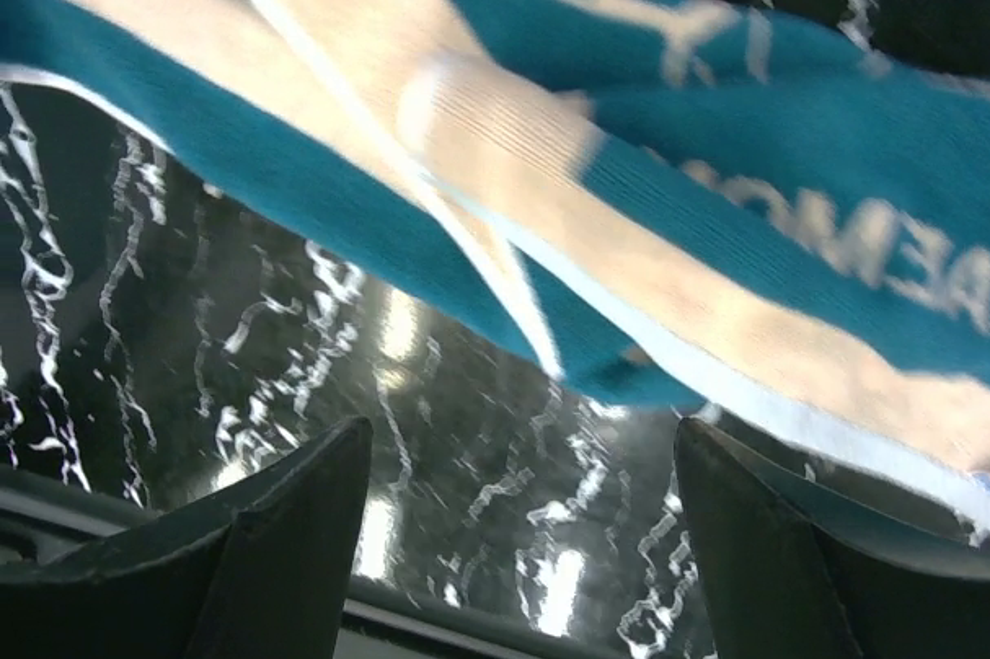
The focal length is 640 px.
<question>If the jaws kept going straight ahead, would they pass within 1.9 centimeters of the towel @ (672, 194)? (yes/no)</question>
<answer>No</answer>
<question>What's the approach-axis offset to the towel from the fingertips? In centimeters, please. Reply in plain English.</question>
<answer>The approach-axis offset between the TCP and the towel is 7.2 centimeters.</answer>
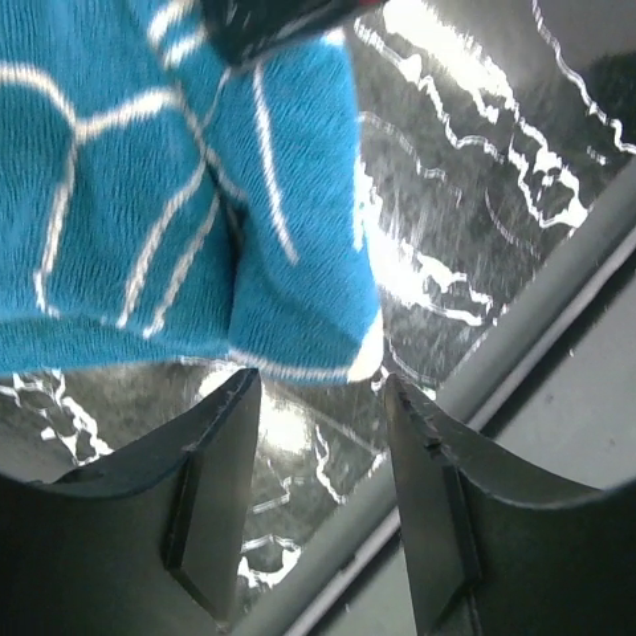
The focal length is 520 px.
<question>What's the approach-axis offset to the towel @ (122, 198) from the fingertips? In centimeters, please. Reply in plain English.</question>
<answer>The approach-axis offset between the TCP and the towel is 3.6 centimeters.</answer>
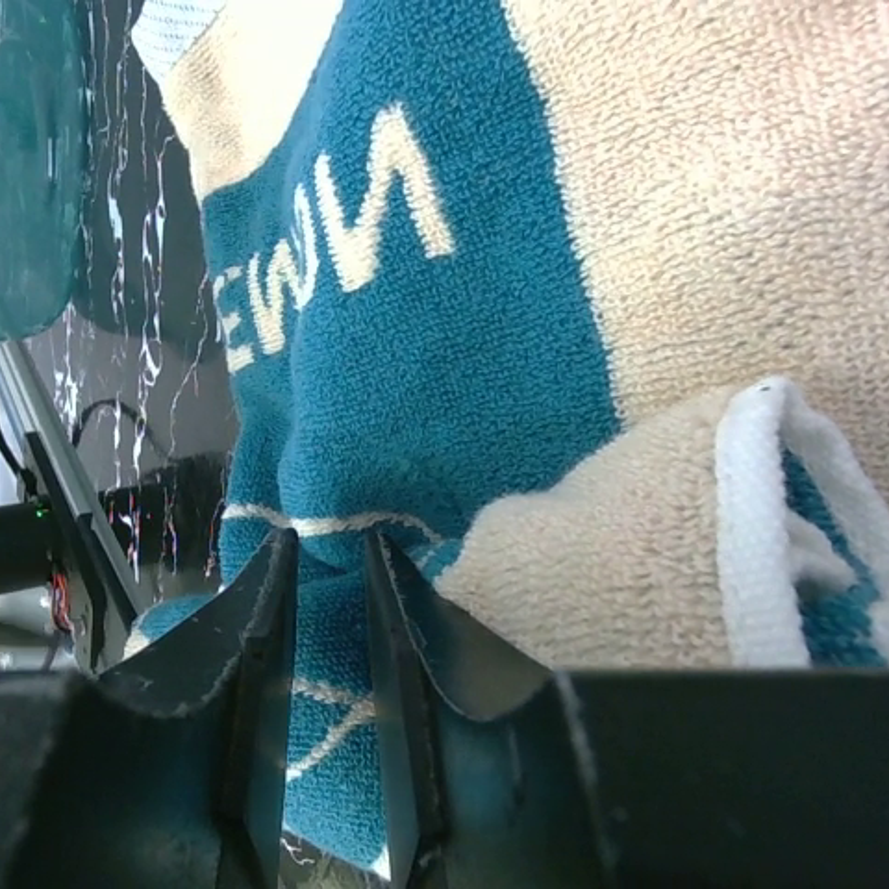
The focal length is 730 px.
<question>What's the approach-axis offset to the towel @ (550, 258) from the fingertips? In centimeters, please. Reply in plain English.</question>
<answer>The approach-axis offset between the TCP and the towel is 1.4 centimeters.</answer>
